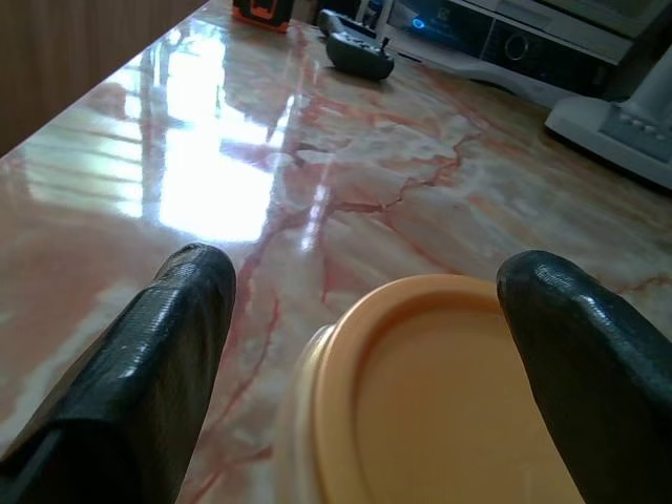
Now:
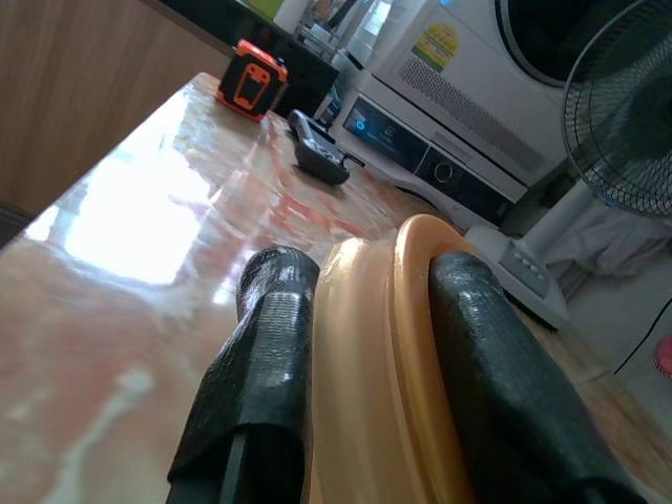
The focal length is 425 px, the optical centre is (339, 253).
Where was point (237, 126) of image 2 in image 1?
[258, 38]
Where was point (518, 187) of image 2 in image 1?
[619, 43]
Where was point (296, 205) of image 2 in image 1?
[331, 104]
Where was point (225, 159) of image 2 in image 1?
[242, 69]
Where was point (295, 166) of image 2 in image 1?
[329, 68]
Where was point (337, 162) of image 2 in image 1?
[377, 51]
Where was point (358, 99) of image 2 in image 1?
out of view
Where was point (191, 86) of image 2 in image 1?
[204, 9]
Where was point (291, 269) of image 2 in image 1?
on the gripper
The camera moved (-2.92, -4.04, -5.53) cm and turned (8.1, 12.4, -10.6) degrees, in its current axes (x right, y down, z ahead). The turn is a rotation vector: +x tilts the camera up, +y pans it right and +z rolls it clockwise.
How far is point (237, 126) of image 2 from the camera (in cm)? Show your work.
In image 1: (258, 38)
Lens distortion: small
Corrected for the turn = (258, 38) rotated by (-8.1, -12.4, 10.6) degrees = (202, 80)
Parallax in y = 80 - 126 = -46 px
Pixels from centre = 80 - 253 = -173 px
Depth = (focal length * move down - pixels from centre * move ahead) / parallax = (425 * (-4.04) - (-173) * (-5.53)) / (-46) = (-1717 - 956.69) / (-46) = -2673.69 / (-46) = 58.1 cm
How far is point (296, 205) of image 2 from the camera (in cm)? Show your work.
In image 1: (331, 104)
Lens distortion: small
Corrected for the turn = (331, 104) rotated by (-8.1, -12.4, 10.6) degrees = (262, 159)
Parallax in y = 159 - 205 = -46 px
Pixels from centre = 159 - 253 = -94 px
Depth = (focal length * move down - pixels from centre * move ahead) / parallax = (425 * (-4.04) - (-94) * (-5.53)) / (-46) = (-1717 - 519.82) / (-46) = -2236.82 / (-46) = 48.6 cm
